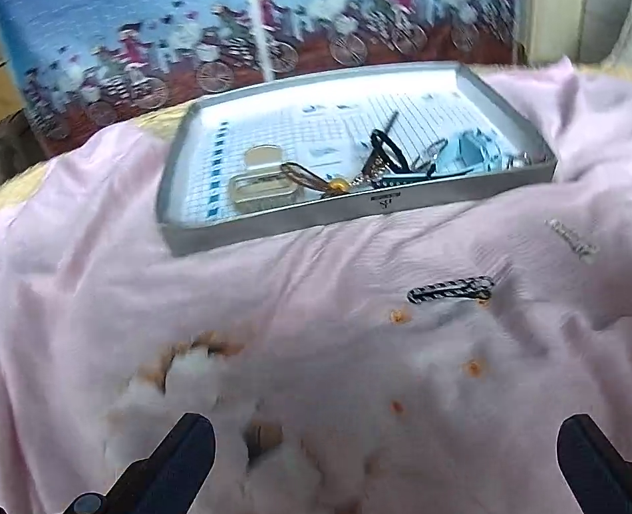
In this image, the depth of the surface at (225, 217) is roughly 31 centimetres.
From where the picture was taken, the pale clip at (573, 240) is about 26 centimetres away.
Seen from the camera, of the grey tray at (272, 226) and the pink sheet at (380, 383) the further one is the grey tray.
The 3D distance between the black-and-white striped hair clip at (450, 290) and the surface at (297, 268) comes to 11 centimetres.
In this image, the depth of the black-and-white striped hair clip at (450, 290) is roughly 25 centimetres.
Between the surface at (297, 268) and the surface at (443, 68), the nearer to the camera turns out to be the surface at (297, 268).
